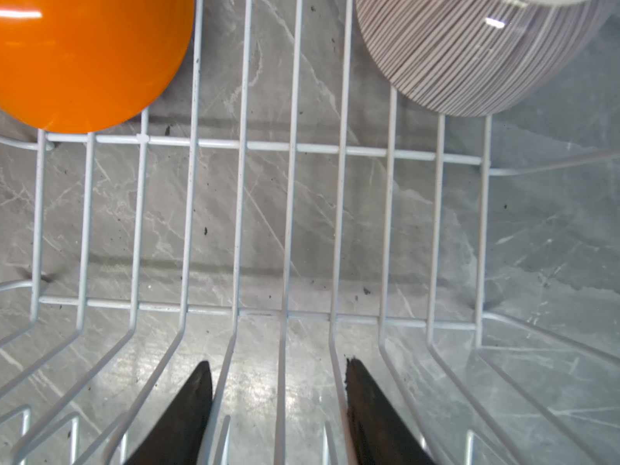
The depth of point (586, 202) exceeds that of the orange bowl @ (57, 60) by 99mm.
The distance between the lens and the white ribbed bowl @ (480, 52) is 113mm.
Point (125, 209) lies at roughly 143mm from the camera.
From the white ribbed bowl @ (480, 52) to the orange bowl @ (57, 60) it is 163mm.
